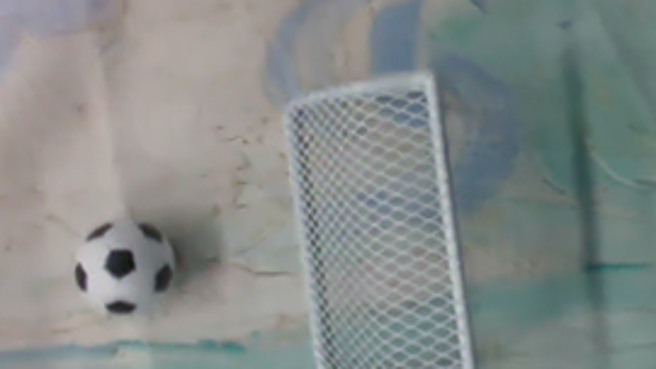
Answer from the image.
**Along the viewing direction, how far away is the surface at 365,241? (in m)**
From where the picture was taken, the surface at 365,241 is about 0.420 m away.

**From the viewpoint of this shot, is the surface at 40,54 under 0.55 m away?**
yes

